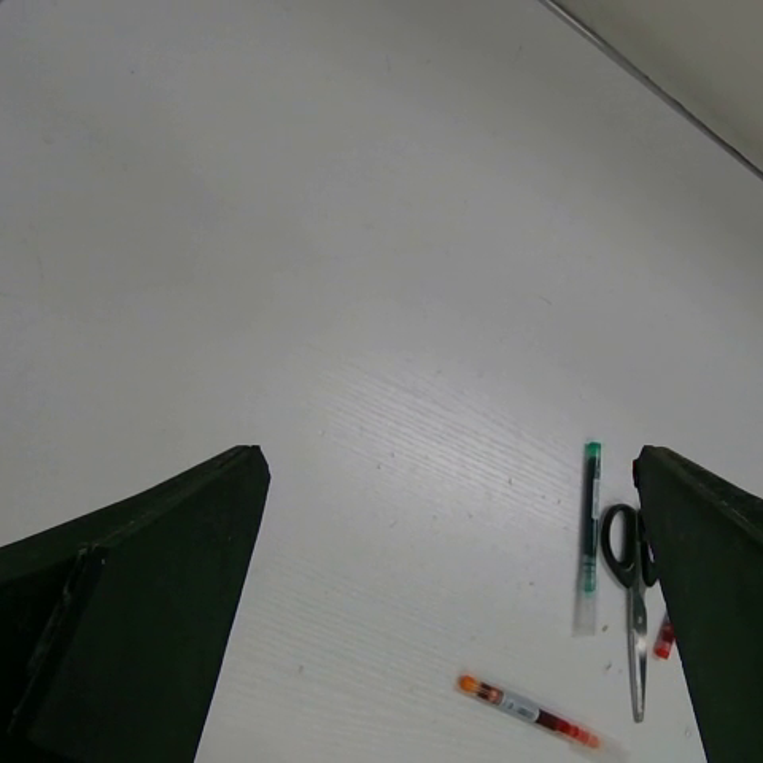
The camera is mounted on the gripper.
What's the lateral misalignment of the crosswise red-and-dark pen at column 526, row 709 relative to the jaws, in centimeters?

right by 4.1 cm

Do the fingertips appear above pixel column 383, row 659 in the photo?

yes

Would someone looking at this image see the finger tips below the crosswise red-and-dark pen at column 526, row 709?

no

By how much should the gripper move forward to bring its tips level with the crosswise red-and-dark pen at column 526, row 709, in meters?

0.012 m

